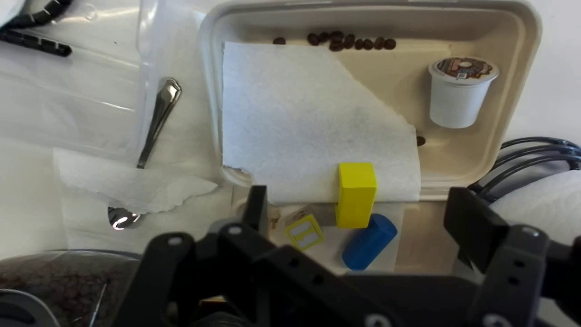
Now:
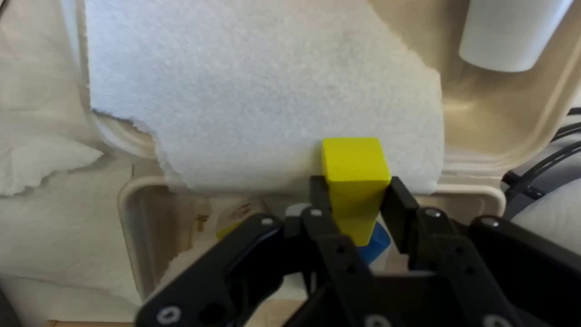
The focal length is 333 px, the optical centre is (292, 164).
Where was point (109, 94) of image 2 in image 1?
[231, 157]
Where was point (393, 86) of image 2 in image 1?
[389, 136]
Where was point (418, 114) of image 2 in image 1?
[406, 152]
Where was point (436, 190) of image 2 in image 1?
[421, 199]
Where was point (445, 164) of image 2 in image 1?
[424, 182]
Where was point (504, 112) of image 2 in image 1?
[464, 148]
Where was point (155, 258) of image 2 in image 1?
hidden
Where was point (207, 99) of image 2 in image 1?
[279, 154]
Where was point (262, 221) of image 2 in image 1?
on the gripper
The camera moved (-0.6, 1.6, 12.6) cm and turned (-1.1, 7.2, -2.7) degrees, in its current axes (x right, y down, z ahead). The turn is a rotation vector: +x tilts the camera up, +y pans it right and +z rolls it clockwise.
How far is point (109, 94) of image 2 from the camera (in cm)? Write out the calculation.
Match in image 1: (231, 157)
Lens distortion: small
With the camera's turn undone = (231, 157) rotated by (1.1, -7.2, 2.7) degrees = (187, 146)
Disparity in x = 187 − 109 = 78 px
Pixels from centre = 187 − 292 = -105 px
Depth = (focal length × move right − pixels from centre × move ahead) / disparity = (333 × (-0.6) − (-105) × 12.6) / 78 = (-199.8 − (-1323)) / 78 = 1123.2 / 78 = 14.4 cm
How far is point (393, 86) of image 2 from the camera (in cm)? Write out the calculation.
Match in image 1: (389, 136)
Lens distortion: small
With the camera's turn undone = (389, 136) rotated by (1.1, -7.2, 2.7) degrees = (346, 134)
Disparity in y = 134 − 86 = 48 px
Pixels from centre = 134 − 164 = -30 px
Depth = (focal length × move down − pixels from centre × move ahead) / disparity = (333 × 1.6 − (-30) × 12.6) / 48 = (532.8 − (-378)) / 48 = 910.8 / 48 = 19.0 cm
